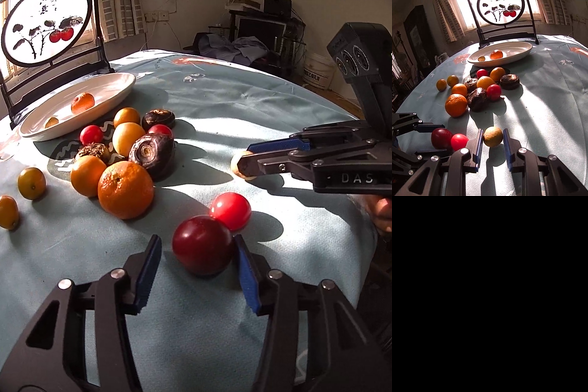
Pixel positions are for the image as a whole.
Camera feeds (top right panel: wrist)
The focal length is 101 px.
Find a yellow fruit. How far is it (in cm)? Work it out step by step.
Pixel: (492, 136)
Opposite edges: (493, 126), (493, 147)
Span in pixels = 147 − 126 = 21 px
Real span ≈ 2.6 cm
Depth = focal length × real span / span in pixels = 101 × 2.6 / 21 = 12.5 cm
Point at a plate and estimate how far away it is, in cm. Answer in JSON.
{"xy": [521, 53], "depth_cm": 25.6}
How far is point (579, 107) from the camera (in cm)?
12.4
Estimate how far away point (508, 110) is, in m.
0.173
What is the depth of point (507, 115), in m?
0.165
